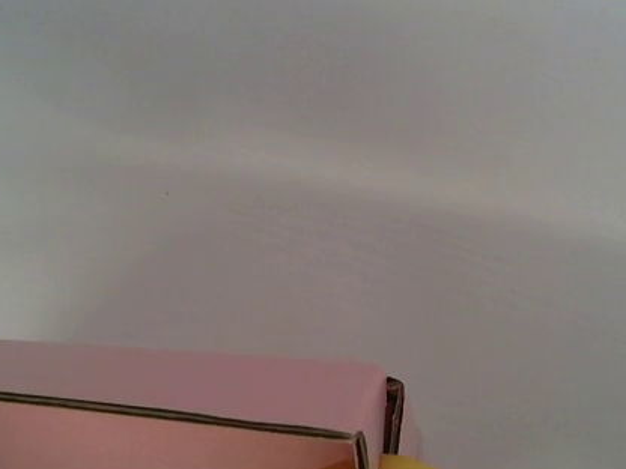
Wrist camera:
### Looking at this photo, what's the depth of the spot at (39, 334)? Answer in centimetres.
23.0

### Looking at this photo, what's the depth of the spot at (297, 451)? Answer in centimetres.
8.4

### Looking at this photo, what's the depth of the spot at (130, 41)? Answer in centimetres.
27.9

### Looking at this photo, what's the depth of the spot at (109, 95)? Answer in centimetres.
27.0

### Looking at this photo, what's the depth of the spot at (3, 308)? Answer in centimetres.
23.8

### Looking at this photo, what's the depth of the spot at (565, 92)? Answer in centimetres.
22.3

